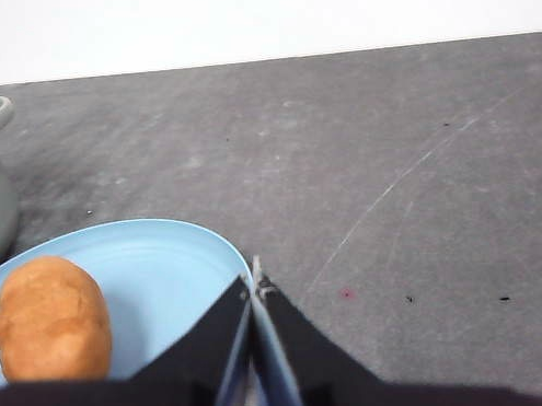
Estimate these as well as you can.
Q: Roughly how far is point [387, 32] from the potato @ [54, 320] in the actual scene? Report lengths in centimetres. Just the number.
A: 64.9
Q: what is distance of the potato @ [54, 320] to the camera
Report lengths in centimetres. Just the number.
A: 24.8
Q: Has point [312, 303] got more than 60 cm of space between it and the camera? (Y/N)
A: N
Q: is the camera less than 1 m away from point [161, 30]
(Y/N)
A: Y
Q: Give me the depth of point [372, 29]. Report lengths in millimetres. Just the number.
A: 741
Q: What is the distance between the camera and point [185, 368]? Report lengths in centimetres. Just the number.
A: 8.2
